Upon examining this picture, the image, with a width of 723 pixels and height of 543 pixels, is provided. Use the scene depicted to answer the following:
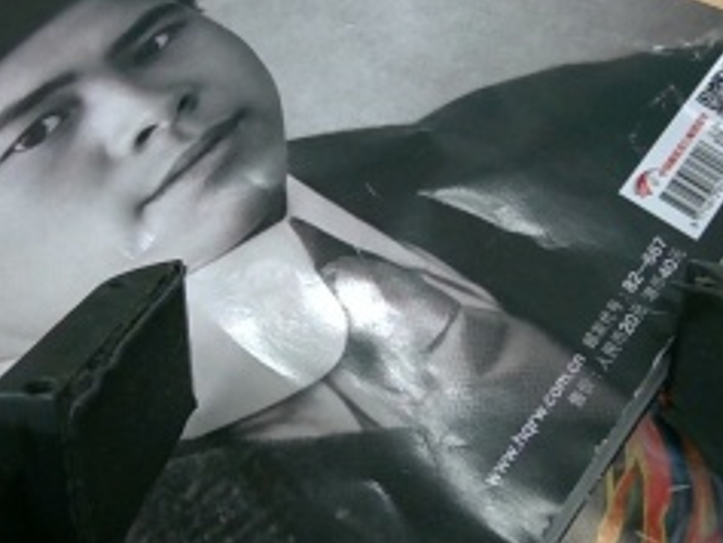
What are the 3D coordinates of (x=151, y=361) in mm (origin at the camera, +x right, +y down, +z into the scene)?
(-25, 10, 78)

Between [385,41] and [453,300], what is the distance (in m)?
0.066

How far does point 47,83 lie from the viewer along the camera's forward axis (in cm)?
15.6

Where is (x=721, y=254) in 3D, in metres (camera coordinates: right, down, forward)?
(0.050, -0.002, 0.090)

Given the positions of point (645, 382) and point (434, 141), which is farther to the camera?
point (434, 141)

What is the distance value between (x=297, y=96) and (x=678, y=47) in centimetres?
6.9

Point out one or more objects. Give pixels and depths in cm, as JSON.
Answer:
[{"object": "top magazine", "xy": [337, 196], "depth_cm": 10.9}]

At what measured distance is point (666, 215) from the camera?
108 mm

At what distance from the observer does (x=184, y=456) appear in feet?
0.296

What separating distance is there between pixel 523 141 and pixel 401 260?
0.029 metres

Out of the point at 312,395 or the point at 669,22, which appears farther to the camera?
the point at 669,22

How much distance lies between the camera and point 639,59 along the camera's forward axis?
0.360ft

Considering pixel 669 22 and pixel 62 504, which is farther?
pixel 669 22

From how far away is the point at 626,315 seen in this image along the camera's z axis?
9.1 cm

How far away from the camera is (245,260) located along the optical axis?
0.105 meters

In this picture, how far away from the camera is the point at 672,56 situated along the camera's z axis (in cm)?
10.8

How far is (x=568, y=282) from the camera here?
0.303ft
